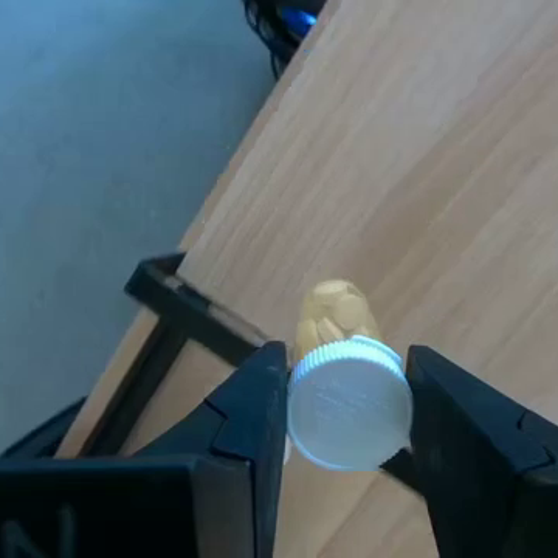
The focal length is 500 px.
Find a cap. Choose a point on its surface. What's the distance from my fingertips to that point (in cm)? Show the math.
Where the fingertips would meet: pixel (354, 371), depth ~ 11.0 cm
Cap: pixel (351, 408), depth ~ 9.7 cm
Forward = object depth - fingertip depth = 9.7 - 11.0 = -1.3 cm
Right of the fingertips ~ -0.2 cm
Down from the fingertips ~ 0.5 cm
Total distance = sqrt(forward**2 + right**2 + down**2) = sqrt((-1.3)**2 + (-0.2)**2 + 0.5**2) = 1.4 cm
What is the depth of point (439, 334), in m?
0.175
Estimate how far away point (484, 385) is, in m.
0.085
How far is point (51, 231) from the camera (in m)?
1.195
